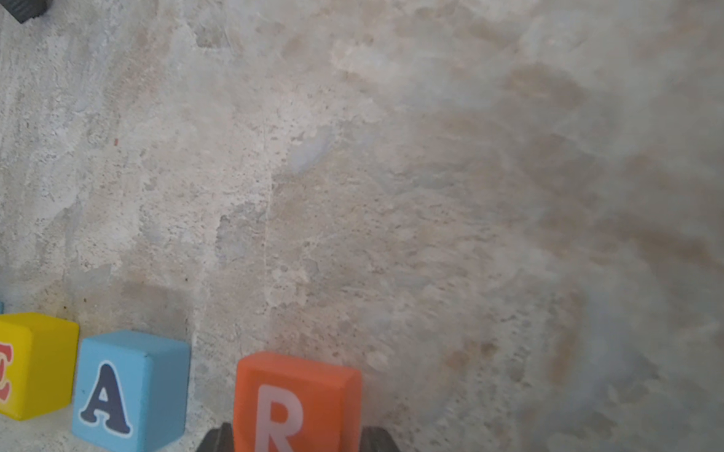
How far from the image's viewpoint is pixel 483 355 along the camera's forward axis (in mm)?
107

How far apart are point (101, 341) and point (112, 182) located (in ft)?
0.19

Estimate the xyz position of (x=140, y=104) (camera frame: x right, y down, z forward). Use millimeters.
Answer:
(-85, -43, 144)

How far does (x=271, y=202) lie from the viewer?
0.13 m

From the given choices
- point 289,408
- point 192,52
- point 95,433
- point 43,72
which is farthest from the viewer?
point 43,72

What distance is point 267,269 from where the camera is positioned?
0.410 ft

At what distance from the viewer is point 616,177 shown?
0.334 feet

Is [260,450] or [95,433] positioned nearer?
[260,450]

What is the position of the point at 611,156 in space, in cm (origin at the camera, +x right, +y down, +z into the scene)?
(5.4, -1.5, 10.2)

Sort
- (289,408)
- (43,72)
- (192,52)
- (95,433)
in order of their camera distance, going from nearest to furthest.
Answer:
1. (289,408)
2. (95,433)
3. (192,52)
4. (43,72)

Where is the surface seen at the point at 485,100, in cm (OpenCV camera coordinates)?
(3.0, -3.0, 11.0)

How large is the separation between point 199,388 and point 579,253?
0.11 meters

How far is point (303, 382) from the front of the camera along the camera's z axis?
0.10 metres

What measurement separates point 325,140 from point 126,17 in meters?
0.10

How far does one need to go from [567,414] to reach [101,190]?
0.16 metres

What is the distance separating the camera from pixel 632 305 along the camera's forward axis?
0.10 meters

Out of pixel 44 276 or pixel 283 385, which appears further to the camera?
pixel 44 276

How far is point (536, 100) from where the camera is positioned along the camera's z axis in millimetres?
107

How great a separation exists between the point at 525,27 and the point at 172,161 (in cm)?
11.4

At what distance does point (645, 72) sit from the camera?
102 mm

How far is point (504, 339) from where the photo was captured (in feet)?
0.35

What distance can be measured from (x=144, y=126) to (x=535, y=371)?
0.14 m
